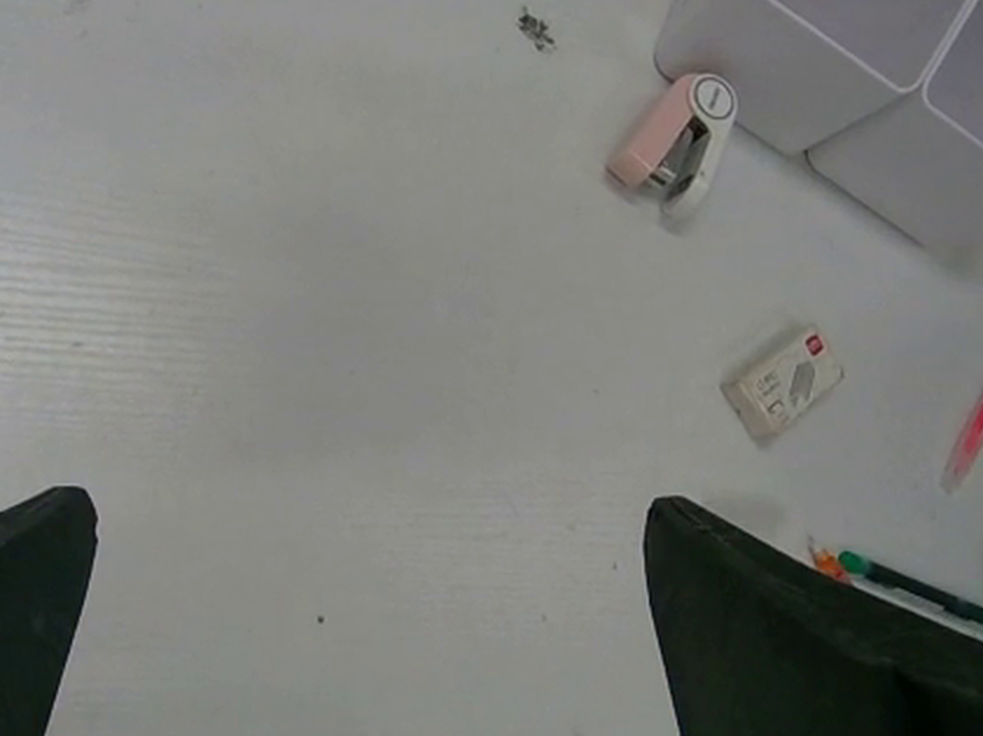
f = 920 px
* **forward distance from the fingertips along the gripper's pointing direction to the red pen seen at [974, 438]:** 199 millimeters
* **tool tip to the pink stapler seen at [668, 157]:** 312 millimeters
* **the red pen seen at [974, 438] horizontal side vs hand:** right
